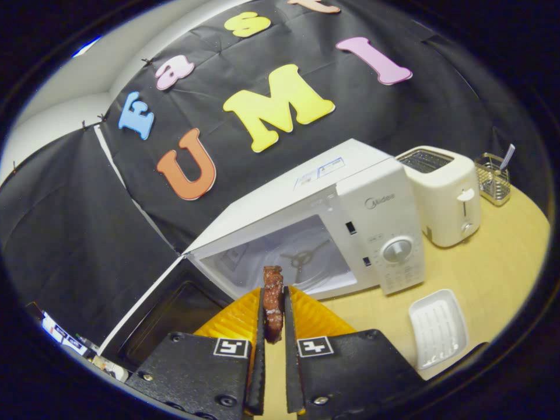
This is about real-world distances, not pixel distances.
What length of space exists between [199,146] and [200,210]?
1.143ft

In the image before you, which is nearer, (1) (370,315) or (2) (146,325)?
(2) (146,325)

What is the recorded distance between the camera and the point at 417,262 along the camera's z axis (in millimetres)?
213

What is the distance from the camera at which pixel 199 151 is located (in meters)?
0.733

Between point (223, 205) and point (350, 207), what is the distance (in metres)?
0.702

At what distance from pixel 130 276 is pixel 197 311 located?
0.666 m

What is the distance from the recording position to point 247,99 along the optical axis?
622 millimetres

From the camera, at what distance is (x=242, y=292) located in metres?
0.366

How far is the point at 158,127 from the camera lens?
0.709 m

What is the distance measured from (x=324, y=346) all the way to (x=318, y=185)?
0.201m

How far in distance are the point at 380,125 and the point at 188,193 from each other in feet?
2.932

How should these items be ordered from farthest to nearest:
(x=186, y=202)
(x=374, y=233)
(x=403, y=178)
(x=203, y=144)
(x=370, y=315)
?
1. (x=186, y=202)
2. (x=203, y=144)
3. (x=370, y=315)
4. (x=374, y=233)
5. (x=403, y=178)

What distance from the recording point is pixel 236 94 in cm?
61.9

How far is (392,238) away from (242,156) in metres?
0.659

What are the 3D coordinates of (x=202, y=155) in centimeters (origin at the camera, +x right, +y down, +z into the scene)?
(-34.0, -27.7, 74.0)

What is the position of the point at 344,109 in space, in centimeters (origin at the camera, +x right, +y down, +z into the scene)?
(23.6, -40.9, 54.9)

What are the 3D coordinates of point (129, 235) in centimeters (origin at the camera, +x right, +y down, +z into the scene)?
(-75.4, 13.9, 70.1)

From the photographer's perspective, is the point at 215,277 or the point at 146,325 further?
the point at 215,277

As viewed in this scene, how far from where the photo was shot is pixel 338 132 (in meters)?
0.596

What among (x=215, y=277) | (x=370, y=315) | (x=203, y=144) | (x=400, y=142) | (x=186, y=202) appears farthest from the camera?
(x=186, y=202)

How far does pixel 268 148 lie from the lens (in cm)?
69.0

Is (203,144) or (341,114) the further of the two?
(203,144)

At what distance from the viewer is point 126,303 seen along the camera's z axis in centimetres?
58.4
